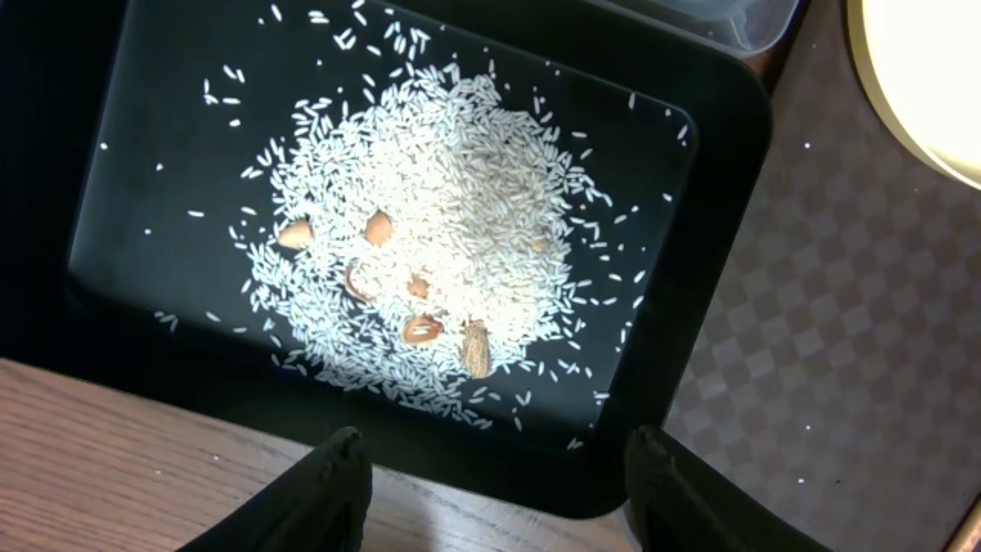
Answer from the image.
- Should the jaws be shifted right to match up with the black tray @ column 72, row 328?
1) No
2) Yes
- 1) No
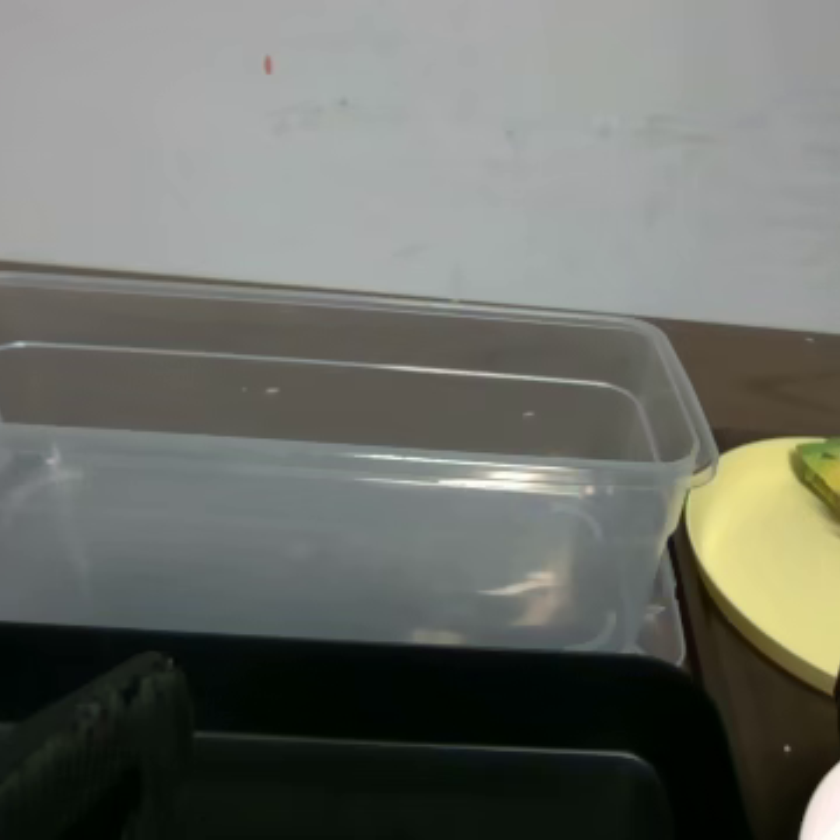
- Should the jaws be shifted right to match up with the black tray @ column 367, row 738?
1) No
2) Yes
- 1) No
